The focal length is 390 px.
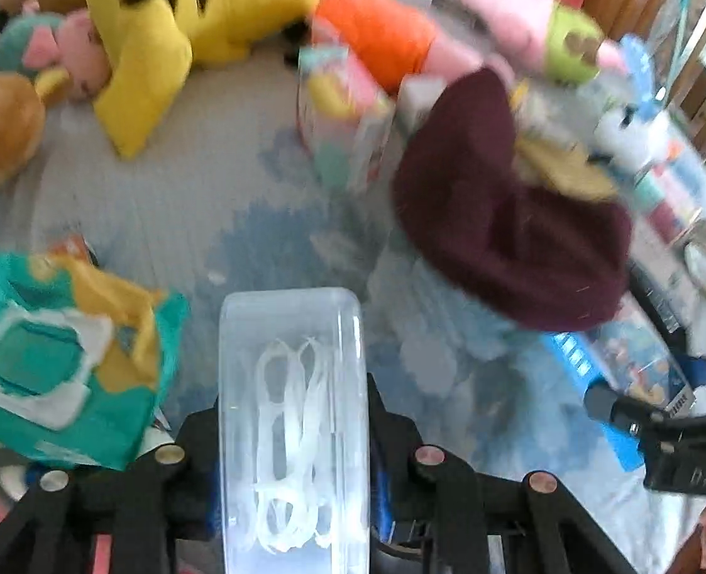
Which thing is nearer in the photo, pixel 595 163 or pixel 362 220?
pixel 362 220

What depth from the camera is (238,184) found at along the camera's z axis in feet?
0.86

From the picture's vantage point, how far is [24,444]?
11.8 cm

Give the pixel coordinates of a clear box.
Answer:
(295, 456)

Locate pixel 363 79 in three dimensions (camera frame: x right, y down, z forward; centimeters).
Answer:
(1.1, -13.9, 23.5)

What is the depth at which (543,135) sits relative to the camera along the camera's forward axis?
31.3 centimetres

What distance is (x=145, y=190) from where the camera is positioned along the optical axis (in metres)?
0.25

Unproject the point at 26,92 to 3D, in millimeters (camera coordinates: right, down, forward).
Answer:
(-242, -152, 187)

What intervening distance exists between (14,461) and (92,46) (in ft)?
1.20

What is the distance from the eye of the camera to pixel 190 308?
0.707 ft

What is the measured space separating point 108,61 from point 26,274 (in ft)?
0.78

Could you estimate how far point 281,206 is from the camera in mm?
260

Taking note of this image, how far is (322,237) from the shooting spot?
0.25 metres

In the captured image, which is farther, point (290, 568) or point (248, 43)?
point (248, 43)

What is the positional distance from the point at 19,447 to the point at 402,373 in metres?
0.21

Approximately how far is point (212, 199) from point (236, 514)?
228 millimetres

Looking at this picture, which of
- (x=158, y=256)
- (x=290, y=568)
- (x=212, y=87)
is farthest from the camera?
(x=212, y=87)

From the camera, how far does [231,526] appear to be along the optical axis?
6.7cm
